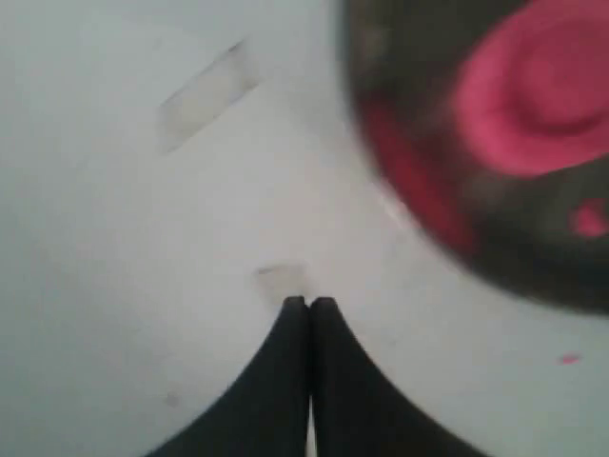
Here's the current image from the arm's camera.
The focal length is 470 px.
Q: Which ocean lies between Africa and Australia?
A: The Indian Ocean lies between Africa and Australia.
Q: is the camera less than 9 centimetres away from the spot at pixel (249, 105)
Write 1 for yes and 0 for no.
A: 0
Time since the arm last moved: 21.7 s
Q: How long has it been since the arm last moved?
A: 21.7 s
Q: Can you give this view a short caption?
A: Blurry wrist view of a tabletop scene
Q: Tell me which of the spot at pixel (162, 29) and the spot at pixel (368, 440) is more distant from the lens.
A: the spot at pixel (162, 29)
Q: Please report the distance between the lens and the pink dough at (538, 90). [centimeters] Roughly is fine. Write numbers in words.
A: nineteen centimetres
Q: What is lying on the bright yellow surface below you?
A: The surface is whitish rather than yellow, and a dark rounded object with pinkish-red pieces is on it.
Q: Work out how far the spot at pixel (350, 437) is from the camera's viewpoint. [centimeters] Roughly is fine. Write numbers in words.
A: six centimetres
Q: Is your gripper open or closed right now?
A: It looks closed
